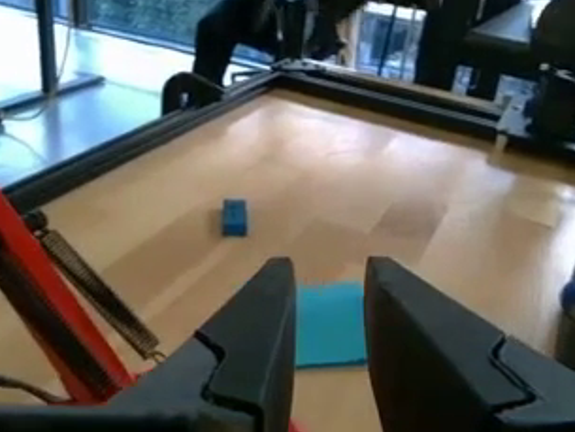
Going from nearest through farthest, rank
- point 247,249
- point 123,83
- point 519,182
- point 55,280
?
1. point 55,280
2. point 247,249
3. point 519,182
4. point 123,83

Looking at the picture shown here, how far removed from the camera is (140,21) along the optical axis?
12.022ft

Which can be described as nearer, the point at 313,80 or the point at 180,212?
the point at 180,212

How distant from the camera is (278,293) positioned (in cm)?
9.1

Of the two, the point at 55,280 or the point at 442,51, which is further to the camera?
the point at 442,51

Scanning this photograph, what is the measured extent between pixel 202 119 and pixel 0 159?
7.197 ft

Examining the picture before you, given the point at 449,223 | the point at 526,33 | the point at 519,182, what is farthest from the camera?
the point at 526,33

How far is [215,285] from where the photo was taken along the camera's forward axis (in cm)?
43.6

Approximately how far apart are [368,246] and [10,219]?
0.33m

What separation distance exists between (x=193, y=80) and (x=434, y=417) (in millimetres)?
691

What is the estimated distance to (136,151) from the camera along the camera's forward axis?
1.990 ft

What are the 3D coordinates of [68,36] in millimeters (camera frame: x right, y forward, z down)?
(-1355, 3667, -1108)

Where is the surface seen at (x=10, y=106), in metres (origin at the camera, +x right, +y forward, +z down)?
(-1.416, 3.026, -0.558)

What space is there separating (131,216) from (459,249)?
0.908 feet

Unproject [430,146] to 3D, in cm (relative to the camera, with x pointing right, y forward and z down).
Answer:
(16.8, 72.6, -8.3)

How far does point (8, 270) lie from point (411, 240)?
37.3 cm

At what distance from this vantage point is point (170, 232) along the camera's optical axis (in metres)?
0.49

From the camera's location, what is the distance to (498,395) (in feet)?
0.21

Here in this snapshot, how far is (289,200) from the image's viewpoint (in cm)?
56.2

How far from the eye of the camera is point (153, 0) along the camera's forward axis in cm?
357.2

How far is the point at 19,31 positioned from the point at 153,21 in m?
1.22

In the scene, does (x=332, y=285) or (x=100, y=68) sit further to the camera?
(x=100, y=68)

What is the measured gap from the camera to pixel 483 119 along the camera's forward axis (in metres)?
0.78
